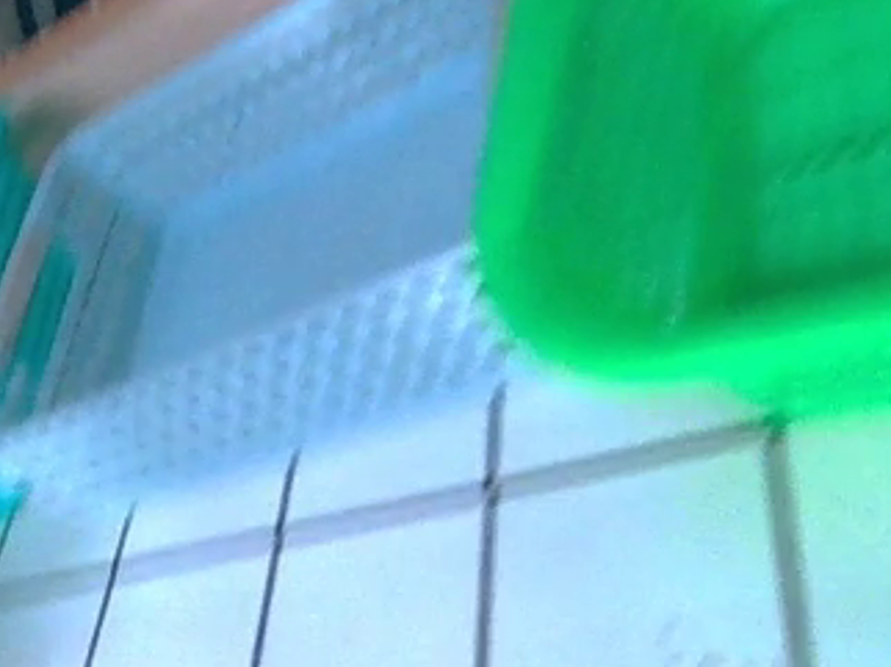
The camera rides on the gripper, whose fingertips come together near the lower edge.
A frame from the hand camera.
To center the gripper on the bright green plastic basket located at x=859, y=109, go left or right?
Right, no doubt.

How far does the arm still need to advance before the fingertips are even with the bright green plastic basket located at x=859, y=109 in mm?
Approximately 288 mm.

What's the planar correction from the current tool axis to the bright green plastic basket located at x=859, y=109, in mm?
Move 179 mm to the right and 55 mm down.

